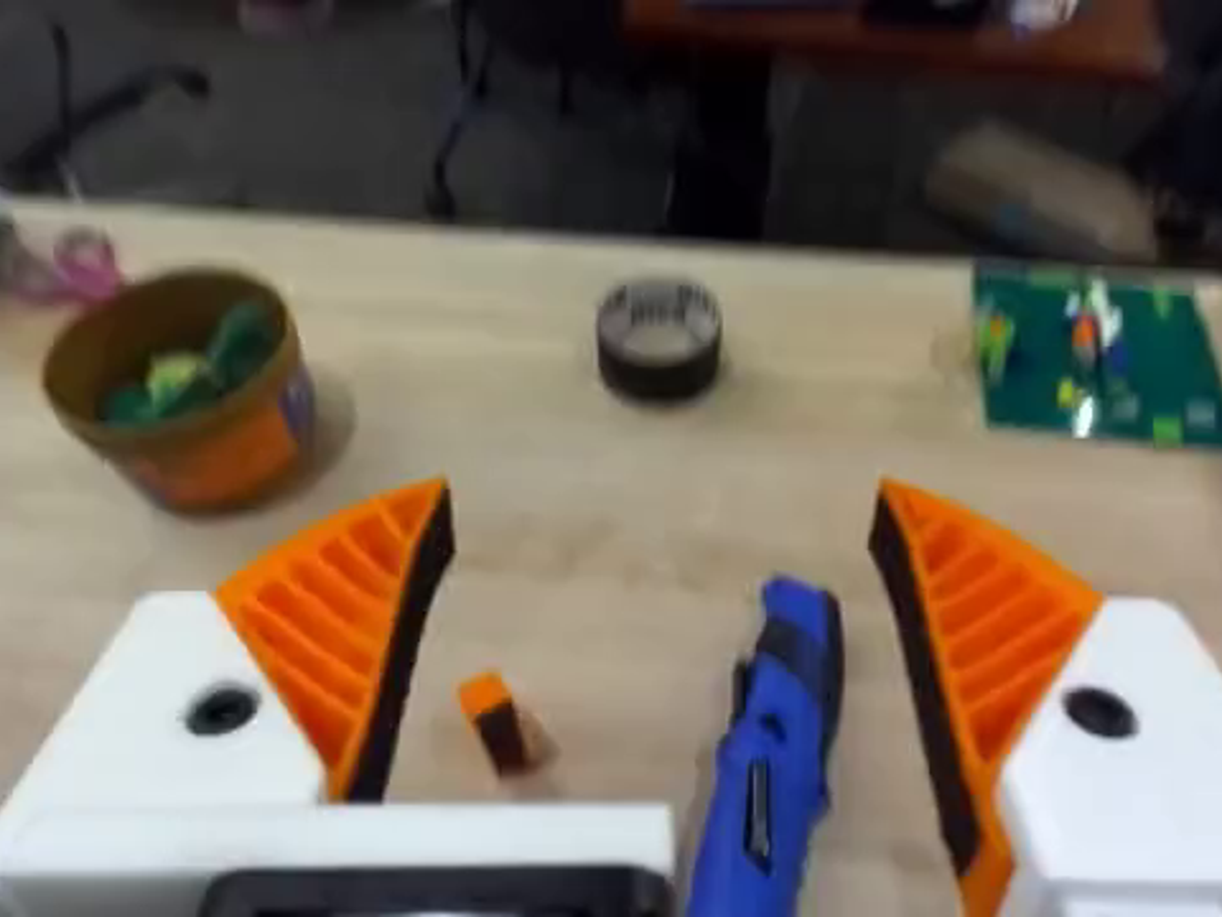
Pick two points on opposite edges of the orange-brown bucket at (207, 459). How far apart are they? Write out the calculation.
Real size ≈ 15.1 cm
Opposite edges: (146, 280), (215, 507)
Size in pixels = sqrt((215 - 146)^2 + (507 - 280)^2) = 237 px
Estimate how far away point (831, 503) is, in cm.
58.5
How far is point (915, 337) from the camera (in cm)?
68.0
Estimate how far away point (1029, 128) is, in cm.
247.4
